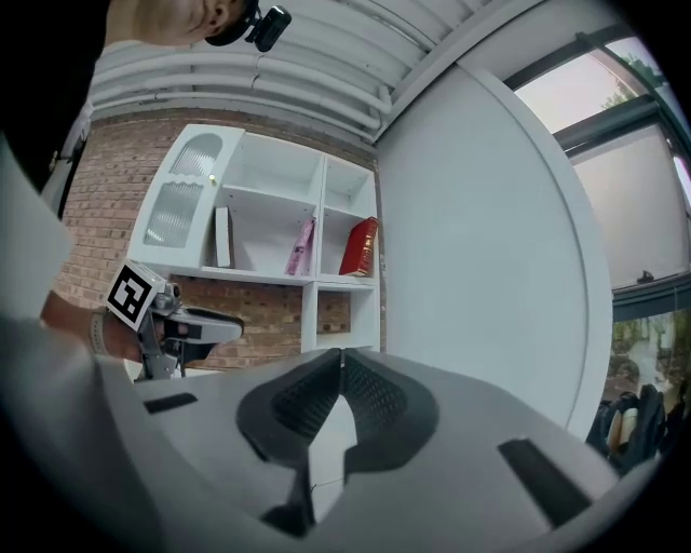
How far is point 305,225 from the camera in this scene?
61.6 centimetres

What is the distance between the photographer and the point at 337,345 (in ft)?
2.038

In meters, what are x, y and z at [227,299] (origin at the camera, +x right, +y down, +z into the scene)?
(-0.582, 0.137, 0.688)

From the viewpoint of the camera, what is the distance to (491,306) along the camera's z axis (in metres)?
0.521

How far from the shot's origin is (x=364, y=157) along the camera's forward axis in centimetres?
131.2

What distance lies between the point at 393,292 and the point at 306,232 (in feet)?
2.281

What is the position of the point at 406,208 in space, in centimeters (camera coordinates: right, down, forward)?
(40.1, -41.8, 100.4)

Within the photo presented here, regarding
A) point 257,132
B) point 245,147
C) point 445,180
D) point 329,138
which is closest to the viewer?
point 245,147

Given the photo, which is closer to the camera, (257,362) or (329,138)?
(257,362)

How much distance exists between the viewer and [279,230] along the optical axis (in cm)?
79.6

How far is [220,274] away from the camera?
0.500m

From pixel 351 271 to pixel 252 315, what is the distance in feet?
1.781

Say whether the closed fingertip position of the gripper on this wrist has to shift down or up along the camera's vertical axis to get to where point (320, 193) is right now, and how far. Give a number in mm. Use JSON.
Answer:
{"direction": "up", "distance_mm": 396}

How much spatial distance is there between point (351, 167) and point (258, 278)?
0.730 m

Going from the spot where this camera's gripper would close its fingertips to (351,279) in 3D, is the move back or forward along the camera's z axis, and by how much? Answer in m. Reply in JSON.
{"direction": "forward", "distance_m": 0.573}

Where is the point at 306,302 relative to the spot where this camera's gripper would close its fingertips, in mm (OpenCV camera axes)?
(-172, 86, 603)

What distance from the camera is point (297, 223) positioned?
80.5 cm

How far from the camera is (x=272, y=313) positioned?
2.572 feet

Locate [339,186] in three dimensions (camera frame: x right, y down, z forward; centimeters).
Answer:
(-4.1, -53.4, 94.6)

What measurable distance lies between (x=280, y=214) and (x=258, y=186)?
26.1 centimetres

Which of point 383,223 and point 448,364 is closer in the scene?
point 448,364

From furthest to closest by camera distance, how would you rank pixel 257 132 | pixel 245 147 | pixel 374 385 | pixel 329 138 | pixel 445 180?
pixel 329 138 > pixel 257 132 > pixel 445 180 > pixel 245 147 > pixel 374 385

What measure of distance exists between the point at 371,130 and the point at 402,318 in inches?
59.04

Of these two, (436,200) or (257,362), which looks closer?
(257,362)

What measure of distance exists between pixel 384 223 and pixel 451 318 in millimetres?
808

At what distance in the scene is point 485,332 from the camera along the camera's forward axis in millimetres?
526

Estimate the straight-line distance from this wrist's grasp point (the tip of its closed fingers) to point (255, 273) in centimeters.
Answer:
50.4
